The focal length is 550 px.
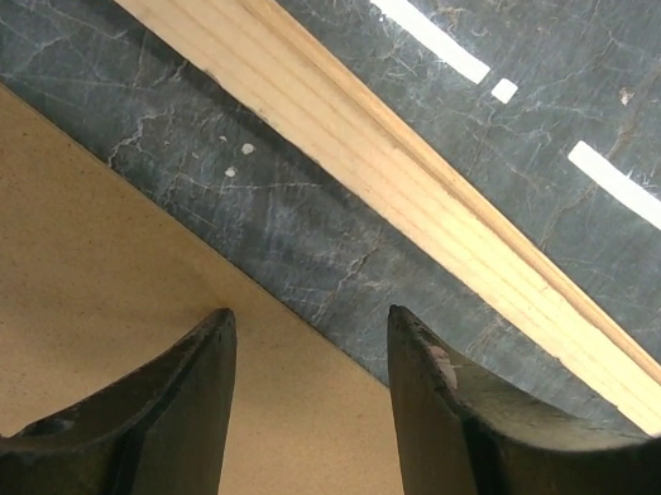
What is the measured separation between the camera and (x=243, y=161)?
13.5cm

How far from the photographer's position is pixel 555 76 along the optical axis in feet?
0.471

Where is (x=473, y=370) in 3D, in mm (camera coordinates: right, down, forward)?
(25, 22, 98)

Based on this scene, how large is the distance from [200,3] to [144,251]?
0.062 metres

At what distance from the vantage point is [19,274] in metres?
0.133

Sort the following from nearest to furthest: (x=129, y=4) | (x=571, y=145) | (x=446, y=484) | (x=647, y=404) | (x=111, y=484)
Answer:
(x=111, y=484)
(x=446, y=484)
(x=129, y=4)
(x=571, y=145)
(x=647, y=404)

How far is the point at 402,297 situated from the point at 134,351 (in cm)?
7.9

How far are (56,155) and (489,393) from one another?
105 millimetres

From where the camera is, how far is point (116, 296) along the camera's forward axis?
5.60 inches

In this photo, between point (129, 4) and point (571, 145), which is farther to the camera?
point (571, 145)

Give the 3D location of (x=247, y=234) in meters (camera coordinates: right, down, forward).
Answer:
(-0.022, -0.004, 0.144)

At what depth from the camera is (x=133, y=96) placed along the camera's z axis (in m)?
0.123

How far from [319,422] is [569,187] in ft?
0.348

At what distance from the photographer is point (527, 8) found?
0.134 meters

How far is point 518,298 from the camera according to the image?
5.87 inches

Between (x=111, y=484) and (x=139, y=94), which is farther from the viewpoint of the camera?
(x=139, y=94)

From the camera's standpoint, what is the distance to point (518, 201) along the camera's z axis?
0.159m

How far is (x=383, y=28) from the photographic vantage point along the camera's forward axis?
0.128m

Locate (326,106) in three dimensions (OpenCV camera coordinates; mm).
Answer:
(-1, -30, 116)

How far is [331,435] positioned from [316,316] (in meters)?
0.047

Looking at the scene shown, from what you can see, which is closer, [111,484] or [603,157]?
[111,484]

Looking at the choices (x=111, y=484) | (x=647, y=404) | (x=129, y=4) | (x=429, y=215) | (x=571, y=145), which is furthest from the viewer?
(x=647, y=404)

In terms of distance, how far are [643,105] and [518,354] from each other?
3.40 inches
